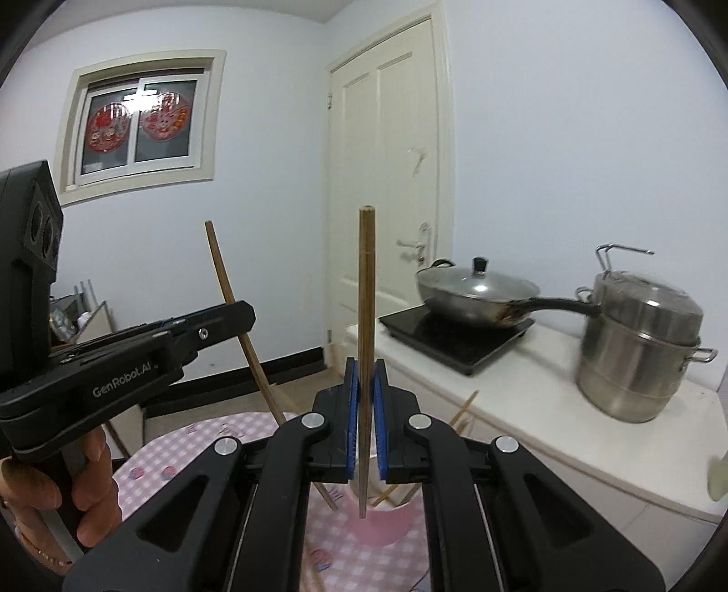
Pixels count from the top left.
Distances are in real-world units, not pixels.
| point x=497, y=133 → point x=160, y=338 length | 0.989 m |
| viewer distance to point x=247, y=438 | 0.416 m |
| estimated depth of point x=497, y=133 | 0.727 m |
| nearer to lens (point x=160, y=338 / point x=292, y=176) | Point x=160, y=338 |
